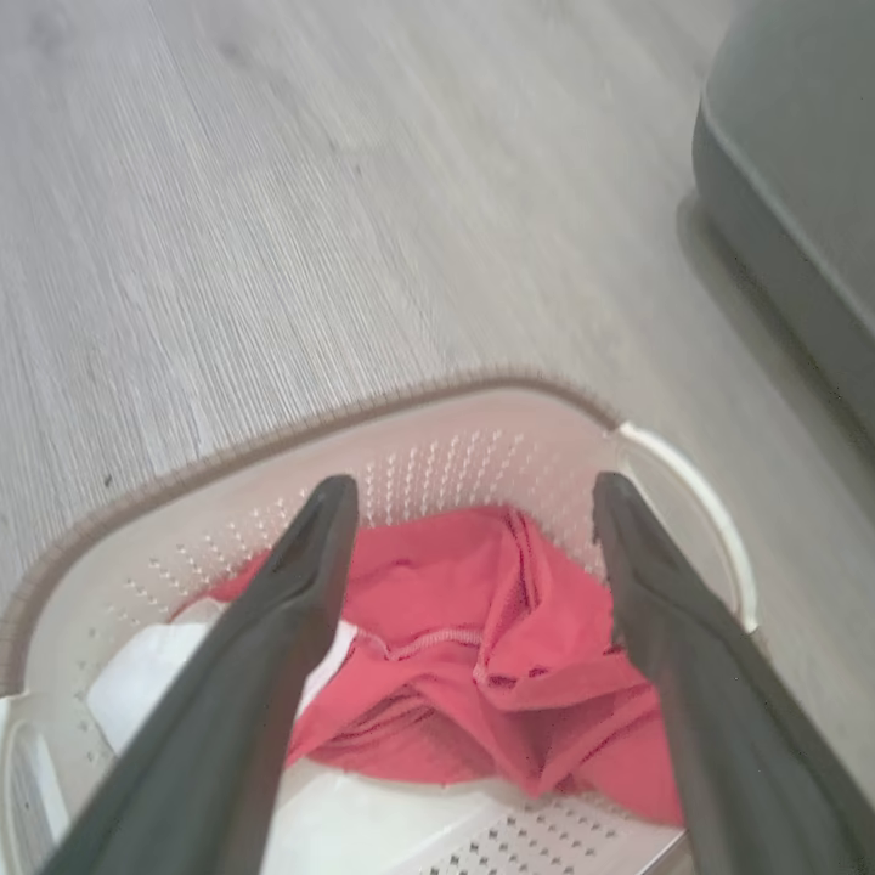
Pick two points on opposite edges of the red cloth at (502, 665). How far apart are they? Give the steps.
Real span ≈ 15.6 cm
Endpoints: (485, 777), (526, 518)
Apparent span = sqrt((526 - 485)^2 + (777 - 518)^2) = 262 px
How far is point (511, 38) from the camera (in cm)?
71.1
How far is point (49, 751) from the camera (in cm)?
22.3
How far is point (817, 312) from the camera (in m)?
0.491
